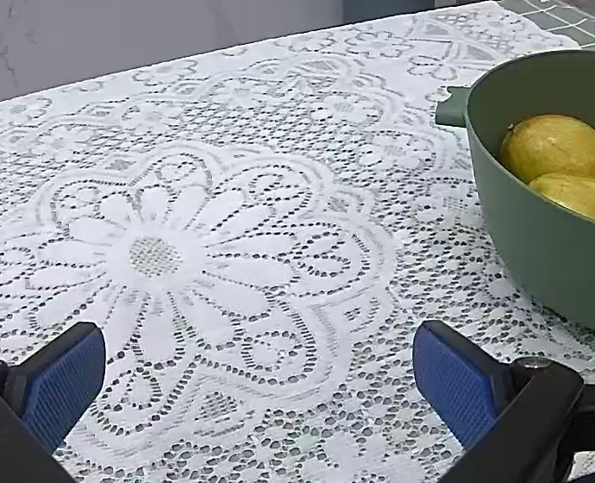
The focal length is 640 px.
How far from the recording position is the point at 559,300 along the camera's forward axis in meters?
0.277

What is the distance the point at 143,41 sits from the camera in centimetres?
157.0

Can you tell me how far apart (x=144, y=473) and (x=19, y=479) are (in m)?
0.195

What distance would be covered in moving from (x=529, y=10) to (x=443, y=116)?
44.9 cm

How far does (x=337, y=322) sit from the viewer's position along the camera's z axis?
314 millimetres

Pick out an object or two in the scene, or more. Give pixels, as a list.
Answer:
- lace tablecloth [169, 242]

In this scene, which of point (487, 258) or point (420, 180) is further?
point (420, 180)

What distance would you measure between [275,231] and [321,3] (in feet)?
4.833

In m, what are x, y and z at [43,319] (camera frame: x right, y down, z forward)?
(-0.134, 0.043, 0.322)

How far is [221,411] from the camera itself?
275mm

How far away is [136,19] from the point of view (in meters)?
1.529

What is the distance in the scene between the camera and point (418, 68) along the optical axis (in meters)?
0.543

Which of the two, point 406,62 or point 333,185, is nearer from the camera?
point 333,185

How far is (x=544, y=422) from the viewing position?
0.084 meters

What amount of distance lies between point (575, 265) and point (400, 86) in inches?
11.78

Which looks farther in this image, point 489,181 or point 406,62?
point 406,62

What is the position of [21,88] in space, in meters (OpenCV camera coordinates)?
(-0.702, -0.383, 1.504)

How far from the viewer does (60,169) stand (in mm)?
443
